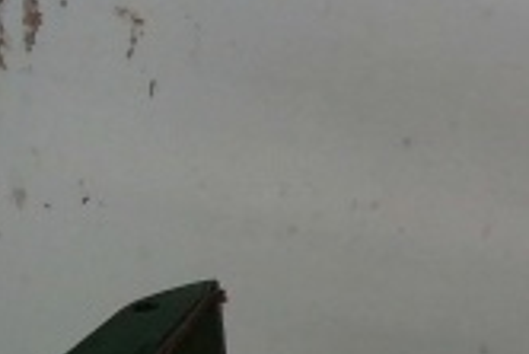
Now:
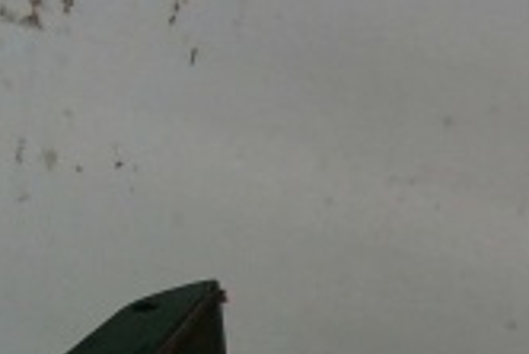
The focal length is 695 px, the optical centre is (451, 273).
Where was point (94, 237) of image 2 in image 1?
[64, 273]
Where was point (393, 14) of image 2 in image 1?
[347, 35]
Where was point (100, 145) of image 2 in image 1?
[66, 181]
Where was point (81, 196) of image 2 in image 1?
[50, 232]
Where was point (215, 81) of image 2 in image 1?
[174, 112]
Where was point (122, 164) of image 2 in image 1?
[88, 199]
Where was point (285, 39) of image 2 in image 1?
[241, 67]
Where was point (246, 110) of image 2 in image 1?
[206, 139]
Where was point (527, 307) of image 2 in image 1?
[499, 330]
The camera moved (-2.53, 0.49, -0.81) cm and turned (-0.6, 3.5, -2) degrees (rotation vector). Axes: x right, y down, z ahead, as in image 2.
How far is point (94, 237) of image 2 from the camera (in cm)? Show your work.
Same point in image 1: (64, 273)
Lens distortion: small
Corrected for the turn = (64, 273) rotated by (0.6, -3.5, 2) degrees = (7, 251)
Disparity in x = 7 - 94 = -87 px
Pixels from centre = 7 - 451 = -444 px
Depth = (focal length × move right - pixels from centre × move ahead) / disparity = (695 × (-2.53) - (-444) × (-0.81)) / (-87) = (-1758.35 - 359.64) / (-87) = -2117.99 / (-87) = 24.3 cm
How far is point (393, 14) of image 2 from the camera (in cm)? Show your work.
Same point in image 1: (347, 35)
Lens distortion: small
Corrected for the turn = (347, 35) rotated by (0.6, -3.5, 2) degrees = (311, 20)
Disparity in x = 311 - 393 = -82 px
Pixels from centre = 311 - 451 = -140 px
Depth = (focal length × move right - pixels from centre × move ahead) / disparity = (695 × (-2.53) - (-140) × (-0.81)) / (-82) = (-1758.35 - 113.4) / (-82) = -1871.75 / (-82) = 22.8 cm
